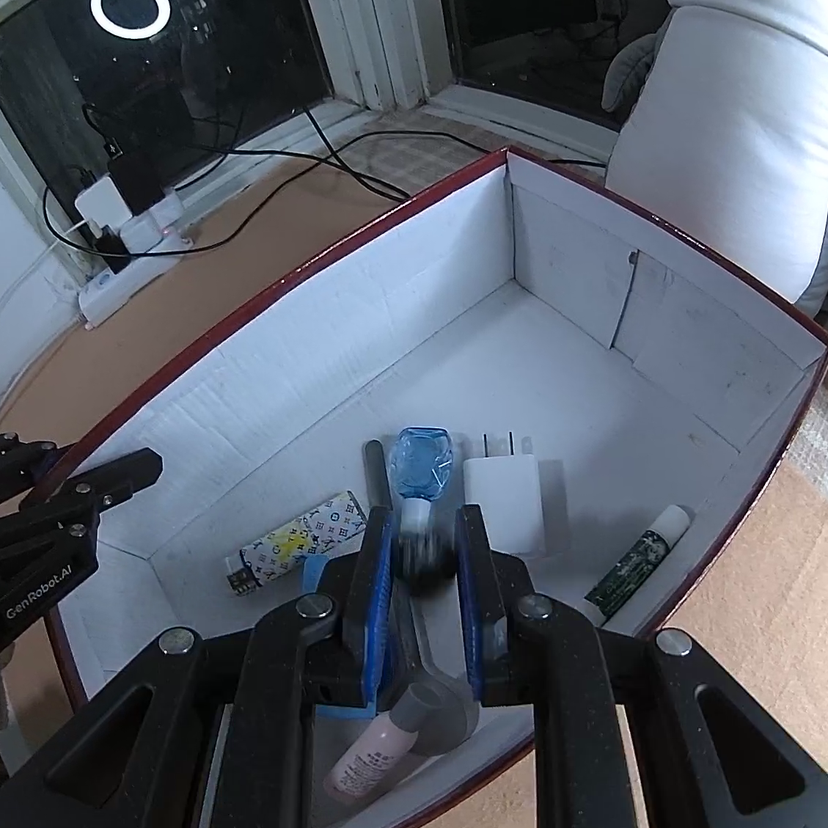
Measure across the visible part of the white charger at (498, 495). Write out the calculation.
Actual size ≈ 3.4 cm
Opposite edges: (465, 498), (540, 492)
Size in pixels = √((540 - 465)² + (498 - 492)²) = 75 px
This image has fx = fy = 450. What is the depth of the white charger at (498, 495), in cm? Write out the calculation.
Depth = focal length · actual size / size in pixels = 450 · 3.4 / 75 = 20.4 cm
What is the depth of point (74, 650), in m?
0.115
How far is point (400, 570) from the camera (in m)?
0.116
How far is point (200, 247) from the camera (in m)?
0.394
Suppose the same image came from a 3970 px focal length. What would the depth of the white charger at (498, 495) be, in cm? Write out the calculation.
Depth = focal length · actual size / size in pixels = 3970 · 3.4 / 75 = 180.0 cm
